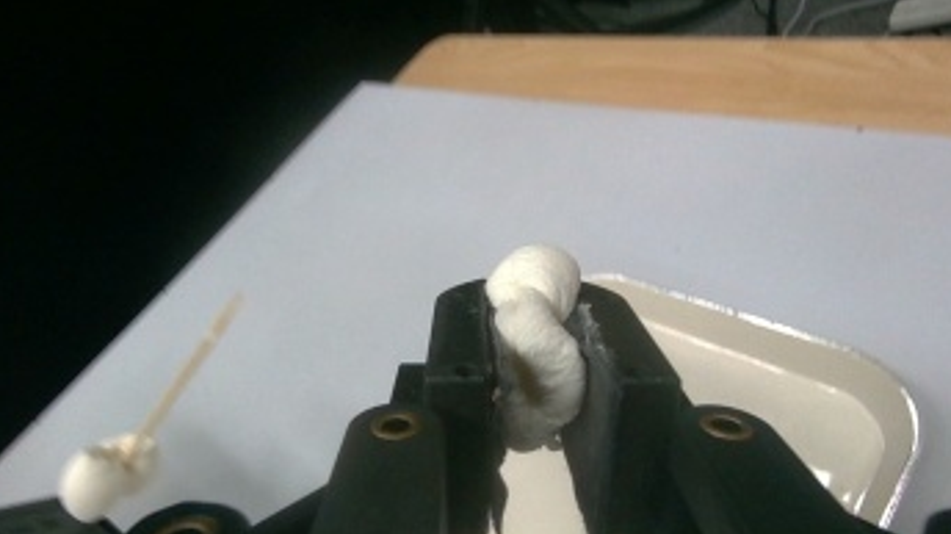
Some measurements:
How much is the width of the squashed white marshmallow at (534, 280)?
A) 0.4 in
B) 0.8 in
A

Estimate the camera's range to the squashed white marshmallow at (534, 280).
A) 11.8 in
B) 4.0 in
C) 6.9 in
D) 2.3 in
B

